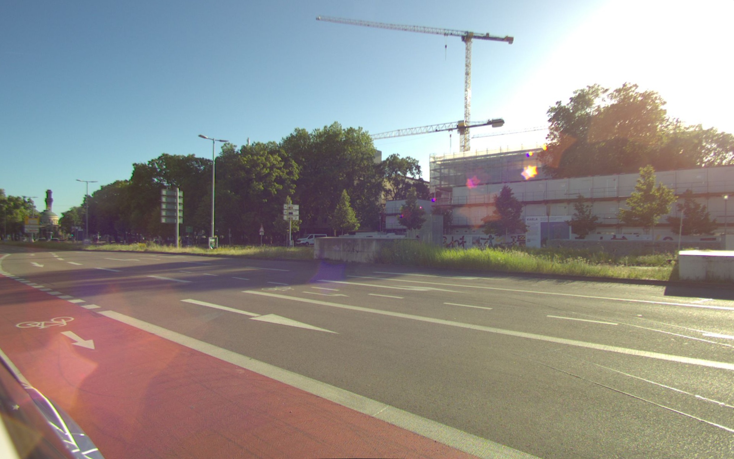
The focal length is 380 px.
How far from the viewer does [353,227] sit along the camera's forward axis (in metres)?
40.9

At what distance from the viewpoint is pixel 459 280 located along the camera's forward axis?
1151 cm

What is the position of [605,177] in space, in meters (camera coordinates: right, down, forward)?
(27.37, -5.55, 42.77)

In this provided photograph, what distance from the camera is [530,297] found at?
27.0ft

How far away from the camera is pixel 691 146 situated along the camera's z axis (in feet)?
153

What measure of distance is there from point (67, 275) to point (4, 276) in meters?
2.42

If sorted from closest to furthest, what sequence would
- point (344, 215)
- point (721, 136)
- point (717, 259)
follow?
point (717, 259) < point (344, 215) < point (721, 136)

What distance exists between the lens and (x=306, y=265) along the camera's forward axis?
17803 millimetres

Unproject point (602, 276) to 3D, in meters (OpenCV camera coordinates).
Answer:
(6.87, 1.34, 10.86)

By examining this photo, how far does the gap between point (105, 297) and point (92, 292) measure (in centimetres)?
112

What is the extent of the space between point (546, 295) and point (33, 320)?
10.2 metres

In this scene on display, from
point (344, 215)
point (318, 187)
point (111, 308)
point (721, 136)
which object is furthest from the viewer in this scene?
point (318, 187)

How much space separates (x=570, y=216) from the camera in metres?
43.3

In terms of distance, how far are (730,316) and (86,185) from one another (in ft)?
195

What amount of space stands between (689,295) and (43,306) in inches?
547

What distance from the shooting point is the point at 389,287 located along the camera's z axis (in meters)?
10.3

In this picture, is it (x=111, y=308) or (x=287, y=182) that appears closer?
(x=111, y=308)

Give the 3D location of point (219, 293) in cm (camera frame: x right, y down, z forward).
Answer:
(-366, 163, 982)

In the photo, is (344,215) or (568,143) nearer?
(344,215)

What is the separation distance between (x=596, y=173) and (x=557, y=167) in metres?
14.5

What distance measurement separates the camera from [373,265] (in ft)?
52.8

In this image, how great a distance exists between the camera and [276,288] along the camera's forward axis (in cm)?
1059

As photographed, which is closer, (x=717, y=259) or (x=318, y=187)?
(x=717, y=259)
